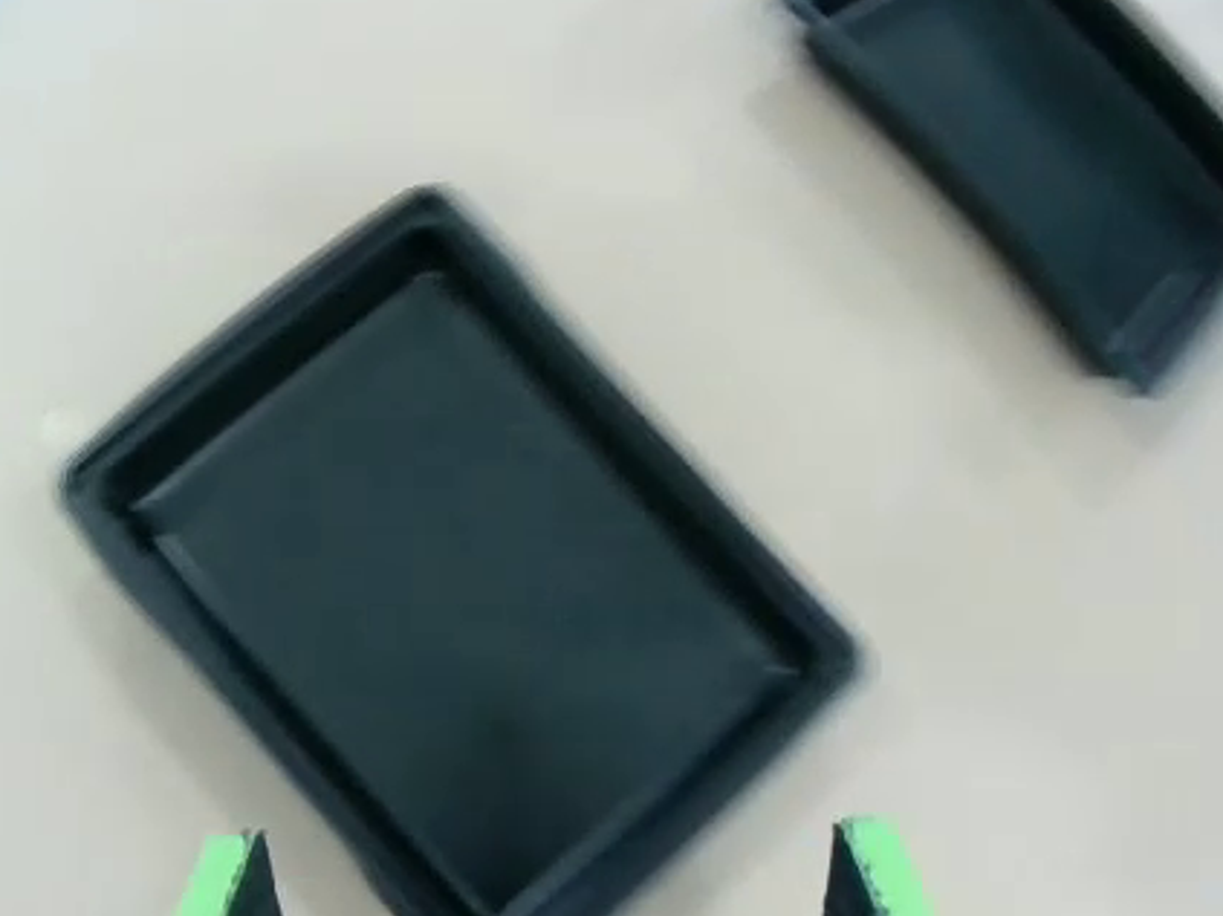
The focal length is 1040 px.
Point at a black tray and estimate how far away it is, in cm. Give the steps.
Location: (472, 599)
Edge pixels: (221, 333), (681, 840)
Size in the image = √((681 - 221)² + (840 - 333)²) = 685 px
Real size ≈ 18.5 cm
Depth = focal length · real size / size in the image = 1040 · 18.5 / 685 = 28.1 cm
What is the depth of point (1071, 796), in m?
0.30
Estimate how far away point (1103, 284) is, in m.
0.34
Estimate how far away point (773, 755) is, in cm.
27.0
